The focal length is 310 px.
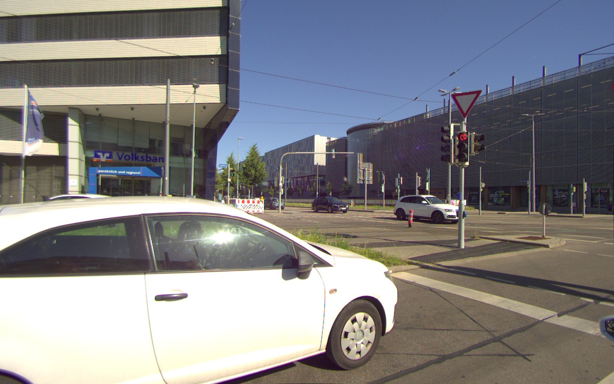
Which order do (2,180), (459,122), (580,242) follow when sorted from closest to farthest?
1. (459,122)
2. (580,242)
3. (2,180)

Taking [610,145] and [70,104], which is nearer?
[70,104]

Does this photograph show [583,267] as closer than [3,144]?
Yes

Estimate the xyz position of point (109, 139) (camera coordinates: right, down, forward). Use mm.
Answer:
(-18983, -5002, 29964)

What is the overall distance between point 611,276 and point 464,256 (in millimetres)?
2550

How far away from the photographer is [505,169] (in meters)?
62.7

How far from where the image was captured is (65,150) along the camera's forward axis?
28.4 m

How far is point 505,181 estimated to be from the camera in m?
62.7

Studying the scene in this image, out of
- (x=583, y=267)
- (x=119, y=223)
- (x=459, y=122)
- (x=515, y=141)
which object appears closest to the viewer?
(x=119, y=223)

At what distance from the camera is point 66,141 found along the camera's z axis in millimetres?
28458

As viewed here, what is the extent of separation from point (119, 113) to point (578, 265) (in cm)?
3348

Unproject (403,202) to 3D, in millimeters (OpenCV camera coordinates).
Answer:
(6162, 494, 20578)

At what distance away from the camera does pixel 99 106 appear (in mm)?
26970

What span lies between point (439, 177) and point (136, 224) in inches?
3222

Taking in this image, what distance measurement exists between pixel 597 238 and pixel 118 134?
35108 mm

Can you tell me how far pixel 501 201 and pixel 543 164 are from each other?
33.3 feet

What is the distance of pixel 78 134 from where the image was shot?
27.4m

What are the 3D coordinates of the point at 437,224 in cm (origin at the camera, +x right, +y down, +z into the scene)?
(625, 143, 1541)

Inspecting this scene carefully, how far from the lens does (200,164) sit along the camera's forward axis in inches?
1349

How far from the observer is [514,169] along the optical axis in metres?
61.2

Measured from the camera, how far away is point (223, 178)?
4457 centimetres

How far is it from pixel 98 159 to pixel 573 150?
6841cm

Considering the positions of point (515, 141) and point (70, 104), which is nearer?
point (70, 104)
